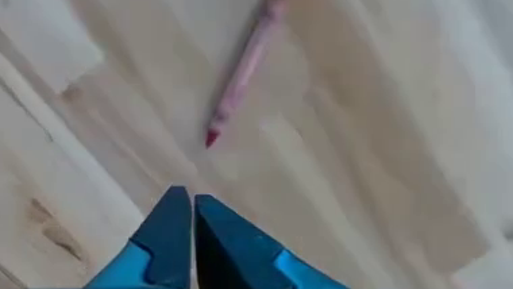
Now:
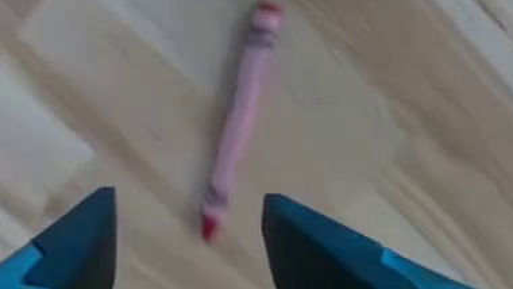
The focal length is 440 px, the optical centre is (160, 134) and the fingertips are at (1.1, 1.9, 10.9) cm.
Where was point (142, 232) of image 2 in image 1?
[137, 131]
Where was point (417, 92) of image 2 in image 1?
[325, 58]
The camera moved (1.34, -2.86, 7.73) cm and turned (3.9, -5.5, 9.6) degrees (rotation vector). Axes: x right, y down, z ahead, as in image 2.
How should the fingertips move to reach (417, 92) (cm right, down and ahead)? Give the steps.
In image 1: (325, 58)
Lens distortion: small
With the camera's turn undone = (325, 58) rotated by (-3.9, 5.5, -9.6) degrees = (359, 55)
Parallax in x = 359 − 417 = -58 px
Pixels from centre = 359 − 160 = 199 px
Depth = (focal length × move right − pixels from centre × move ahead) ÷ parallax = (440 × 1.34 − 199 × 7.73) ÷ (-58) = (589.6 − 1538.27) ÷ (-58) = -948.67 ÷ (-58) = 16.4 cm
Right of the camera = (x − centre x) × depth ÷ focal length = (417 − 160) × 16.4 ÷ 440 = 9.6 cm
Down from the camera = (y − centre y) × depth ÷ focal length = (92 − 134) × 16.4 ÷ 440 = -1.6 cm
From the fingertips = (right, down, depth) − fingertips = (9.6, -1.6, 16.4) − (1.1, 1.9, 10.9) = (8.5, -3.5, 5.5) cm
If I closed now, would that point be between the fingertips? no
